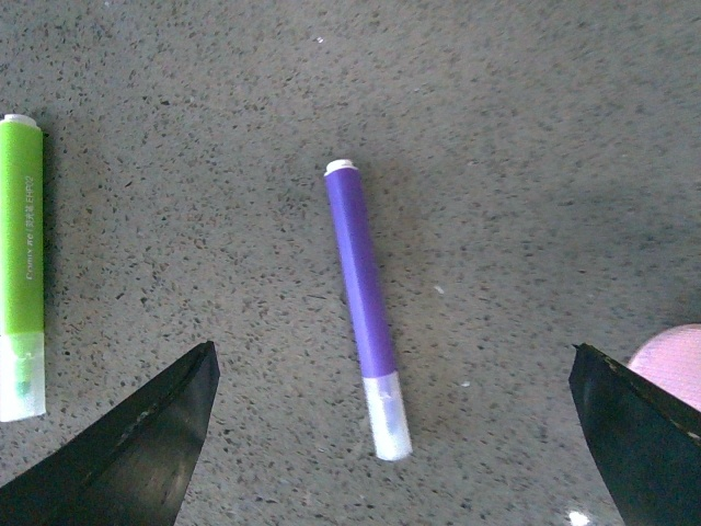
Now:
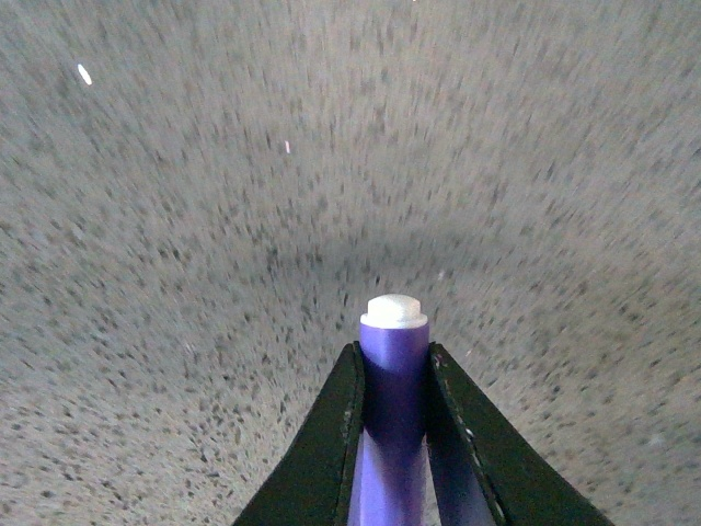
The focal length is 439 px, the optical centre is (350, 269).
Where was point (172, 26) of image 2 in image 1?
out of view
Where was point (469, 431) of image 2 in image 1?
on the gripper
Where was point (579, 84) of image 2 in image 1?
out of view
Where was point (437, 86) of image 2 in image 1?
out of view
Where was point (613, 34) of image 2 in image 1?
out of view
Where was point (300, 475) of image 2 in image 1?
on the gripper
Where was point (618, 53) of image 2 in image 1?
out of view
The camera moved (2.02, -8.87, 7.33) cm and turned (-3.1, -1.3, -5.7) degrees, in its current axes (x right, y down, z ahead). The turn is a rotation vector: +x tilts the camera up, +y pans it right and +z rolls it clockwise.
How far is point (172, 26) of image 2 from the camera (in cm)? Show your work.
Same point in image 1: out of view, so can't triangulate
Estimated depth ≈ 13.3 cm
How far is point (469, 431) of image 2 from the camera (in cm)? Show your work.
Same point in image 1: it moves with the camera, so can't triangulate
Estimated depth ≈ 7.3 cm
